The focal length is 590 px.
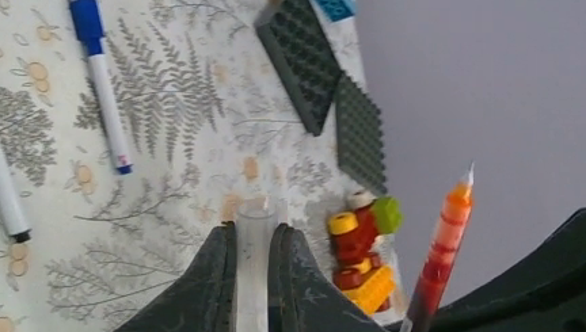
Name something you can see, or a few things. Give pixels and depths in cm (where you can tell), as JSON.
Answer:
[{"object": "blue-ended pen", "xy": [101, 81], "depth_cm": 33.3}, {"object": "small clear tube", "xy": [254, 206]}]

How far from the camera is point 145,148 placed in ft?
1.207

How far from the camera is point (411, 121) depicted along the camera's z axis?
0.813 m

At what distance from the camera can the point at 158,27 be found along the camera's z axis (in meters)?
0.403

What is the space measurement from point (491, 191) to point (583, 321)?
559mm

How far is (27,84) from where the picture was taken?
0.967 feet

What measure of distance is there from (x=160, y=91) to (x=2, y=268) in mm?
170

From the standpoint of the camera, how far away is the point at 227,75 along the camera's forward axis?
47.6 centimetres

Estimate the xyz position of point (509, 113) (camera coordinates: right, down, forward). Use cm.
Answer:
(27.7, -6.8, 76.1)

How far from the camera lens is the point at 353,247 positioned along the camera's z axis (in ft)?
1.916

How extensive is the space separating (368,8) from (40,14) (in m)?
0.608

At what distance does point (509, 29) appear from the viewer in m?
0.764

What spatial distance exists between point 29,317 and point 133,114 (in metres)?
0.143

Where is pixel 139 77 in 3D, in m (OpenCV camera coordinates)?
(-0.100, -0.057, 0.374)

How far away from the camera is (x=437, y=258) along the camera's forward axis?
196mm

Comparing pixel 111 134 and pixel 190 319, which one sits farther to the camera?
pixel 111 134

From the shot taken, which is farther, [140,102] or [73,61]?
[140,102]

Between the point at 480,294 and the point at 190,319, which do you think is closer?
the point at 190,319
